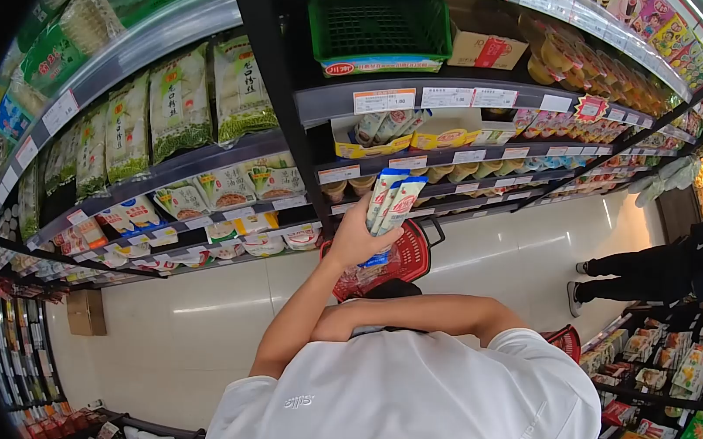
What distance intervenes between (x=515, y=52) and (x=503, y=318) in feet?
1.515

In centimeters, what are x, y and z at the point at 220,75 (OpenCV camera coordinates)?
(-24.1, -25.9, 39.1)

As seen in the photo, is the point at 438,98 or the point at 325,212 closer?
the point at 438,98

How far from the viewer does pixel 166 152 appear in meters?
0.398

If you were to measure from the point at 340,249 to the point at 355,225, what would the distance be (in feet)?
0.141

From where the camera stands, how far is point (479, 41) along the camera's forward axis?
1.062 feet

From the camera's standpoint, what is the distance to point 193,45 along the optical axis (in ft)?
1.204

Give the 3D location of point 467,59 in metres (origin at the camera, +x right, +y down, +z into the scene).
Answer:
(0.191, -0.279, 0.369)

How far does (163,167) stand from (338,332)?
17.72 inches

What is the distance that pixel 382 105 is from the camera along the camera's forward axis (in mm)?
382

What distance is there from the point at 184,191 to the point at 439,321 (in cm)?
65.4

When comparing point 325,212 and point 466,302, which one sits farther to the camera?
point 325,212

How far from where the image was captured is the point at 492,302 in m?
0.377

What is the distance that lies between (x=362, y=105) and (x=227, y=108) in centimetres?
23.1

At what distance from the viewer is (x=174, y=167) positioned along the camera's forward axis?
1.381 feet

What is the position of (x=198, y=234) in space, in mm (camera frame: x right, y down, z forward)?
(-580, 51, 892)

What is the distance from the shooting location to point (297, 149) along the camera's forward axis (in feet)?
1.464

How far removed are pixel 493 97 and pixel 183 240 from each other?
1118mm

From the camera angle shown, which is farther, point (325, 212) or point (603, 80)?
point (325, 212)

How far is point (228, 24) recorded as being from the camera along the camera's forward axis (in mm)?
182

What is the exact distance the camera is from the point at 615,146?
64.4 cm
